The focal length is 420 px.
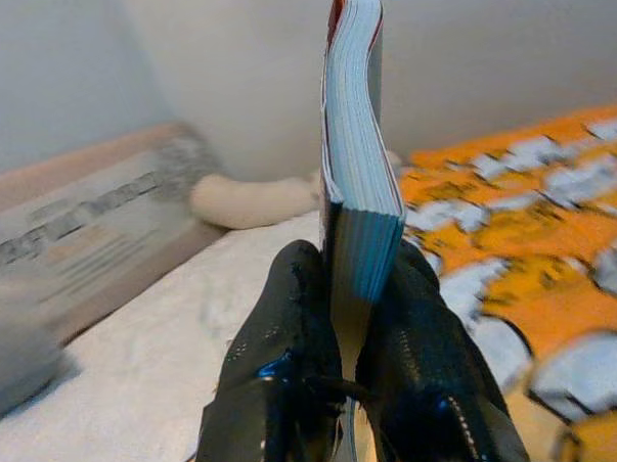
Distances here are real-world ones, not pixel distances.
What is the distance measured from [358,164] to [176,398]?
63.3 centimetres

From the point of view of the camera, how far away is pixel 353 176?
68 millimetres

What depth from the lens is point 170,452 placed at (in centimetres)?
50.0

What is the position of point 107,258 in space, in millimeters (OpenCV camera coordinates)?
(-580, 79, 1196)

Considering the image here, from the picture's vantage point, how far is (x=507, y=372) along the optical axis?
14.92 inches

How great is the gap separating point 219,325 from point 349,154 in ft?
2.537

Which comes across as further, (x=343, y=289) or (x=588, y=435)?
(x=588, y=435)

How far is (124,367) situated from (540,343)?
2.351ft

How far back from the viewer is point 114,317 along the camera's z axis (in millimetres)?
1122

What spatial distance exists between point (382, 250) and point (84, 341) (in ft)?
3.727

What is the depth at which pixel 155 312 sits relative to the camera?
1.015 metres

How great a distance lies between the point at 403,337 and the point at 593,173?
2.647 feet

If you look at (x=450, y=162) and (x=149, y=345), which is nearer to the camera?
(x=149, y=345)

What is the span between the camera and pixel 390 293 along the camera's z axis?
70mm

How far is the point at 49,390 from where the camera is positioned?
0.830 meters

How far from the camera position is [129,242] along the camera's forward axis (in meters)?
1.255

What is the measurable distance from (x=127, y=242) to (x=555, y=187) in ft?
3.666

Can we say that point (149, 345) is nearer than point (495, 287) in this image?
No

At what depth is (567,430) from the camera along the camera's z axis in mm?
307

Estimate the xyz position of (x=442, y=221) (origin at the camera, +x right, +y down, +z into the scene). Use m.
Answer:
(0.253, -0.018, 0.788)

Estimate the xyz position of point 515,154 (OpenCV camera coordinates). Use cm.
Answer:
(46.5, -17.2, 93.1)

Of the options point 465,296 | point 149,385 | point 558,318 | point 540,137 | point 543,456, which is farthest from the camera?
point 540,137

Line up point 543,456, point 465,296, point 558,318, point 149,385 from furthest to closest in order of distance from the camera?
point 149,385 > point 465,296 > point 558,318 > point 543,456
